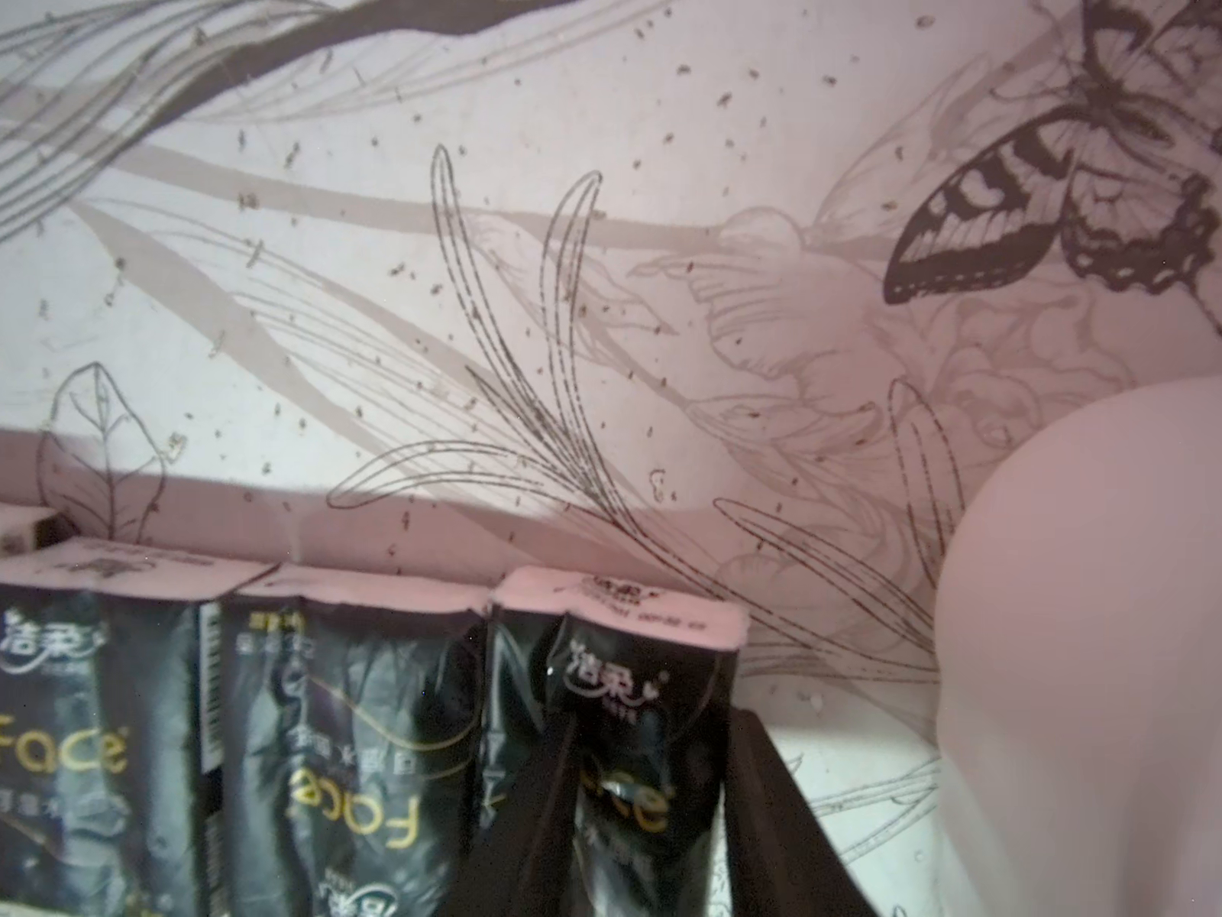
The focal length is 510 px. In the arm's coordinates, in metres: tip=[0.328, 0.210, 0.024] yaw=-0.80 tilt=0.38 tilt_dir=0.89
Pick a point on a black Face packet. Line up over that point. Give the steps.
Black Face packet: pixel (636, 666)
Going straight down, the gripper lands at: (654, 742)
Gap right in the picture ≈ -0.002 m
Gap up in the picture ≈ 0.018 m
Picture right, in the arm's axes = (cos(yaw), sin(yaw)) = (cos(-0.80), sin(-0.80)) = (0.697, -0.717)
Picture up, in the arm's axes = (-sin(yaw), cos(yaw)) = (0.717, 0.697)
Move = gap right · picture right + gap up · picture up = -0.002 · (0.697, -0.717) + 0.018 · (0.717, 0.697) = (0.012, 0.014) m
Goal = tip + move = (0.328, 0.210) + (0.012, 0.014) = (0.340, 0.224) m
Distance to move = √(0.012² + 0.014²) = 0.018 m
Lined up already (within 0.02 m)? 0.018 < 0.02, so yes
